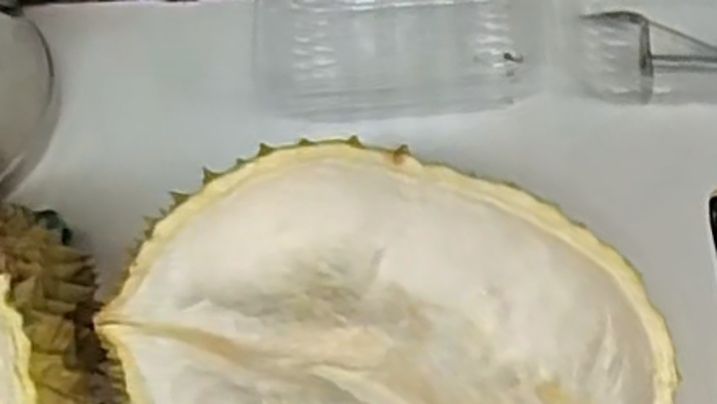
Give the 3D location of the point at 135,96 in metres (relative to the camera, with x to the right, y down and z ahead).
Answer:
(-0.139, -0.066, 0.633)

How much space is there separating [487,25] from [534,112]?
75 millimetres

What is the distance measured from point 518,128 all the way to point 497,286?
15.5cm

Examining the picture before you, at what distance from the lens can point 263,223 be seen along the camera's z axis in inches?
17.97

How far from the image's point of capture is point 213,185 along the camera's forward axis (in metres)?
0.44

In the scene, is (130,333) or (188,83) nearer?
(130,333)

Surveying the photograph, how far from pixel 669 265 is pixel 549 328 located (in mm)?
114

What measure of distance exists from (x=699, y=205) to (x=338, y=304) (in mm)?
269

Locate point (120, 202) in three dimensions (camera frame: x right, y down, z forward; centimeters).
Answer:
(-14.4, 0.1, 61.0)

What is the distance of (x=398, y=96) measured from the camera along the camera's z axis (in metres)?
0.63

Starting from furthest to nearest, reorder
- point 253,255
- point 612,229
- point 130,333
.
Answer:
point 612,229
point 253,255
point 130,333

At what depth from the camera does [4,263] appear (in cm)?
41.6

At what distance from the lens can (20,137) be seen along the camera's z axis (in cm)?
59.9

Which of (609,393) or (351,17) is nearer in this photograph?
(609,393)

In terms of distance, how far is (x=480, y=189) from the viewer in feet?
1.53

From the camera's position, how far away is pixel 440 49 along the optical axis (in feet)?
2.10

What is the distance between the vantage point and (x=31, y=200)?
0.59 m

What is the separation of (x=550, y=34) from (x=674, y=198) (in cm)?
12.7

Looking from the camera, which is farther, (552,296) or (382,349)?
(552,296)

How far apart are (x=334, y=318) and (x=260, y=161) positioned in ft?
0.27

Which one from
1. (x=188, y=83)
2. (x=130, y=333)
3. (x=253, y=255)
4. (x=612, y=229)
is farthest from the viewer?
(x=188, y=83)

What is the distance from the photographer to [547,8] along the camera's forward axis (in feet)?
1.94

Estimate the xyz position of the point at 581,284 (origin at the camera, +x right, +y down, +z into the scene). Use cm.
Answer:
(11.3, 4.2, 47.9)
